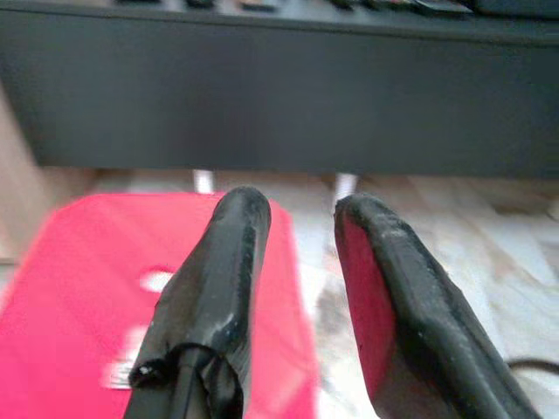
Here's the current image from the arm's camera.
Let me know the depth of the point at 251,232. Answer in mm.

I'd say 72 mm.

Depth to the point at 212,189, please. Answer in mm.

Roughly 1001 mm.

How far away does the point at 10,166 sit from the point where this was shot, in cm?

It's about 69.2 cm away.

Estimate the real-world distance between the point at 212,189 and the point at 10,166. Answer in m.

I'd say 0.466 m.

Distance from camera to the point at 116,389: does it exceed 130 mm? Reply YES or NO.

YES

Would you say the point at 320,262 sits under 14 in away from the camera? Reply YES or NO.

NO

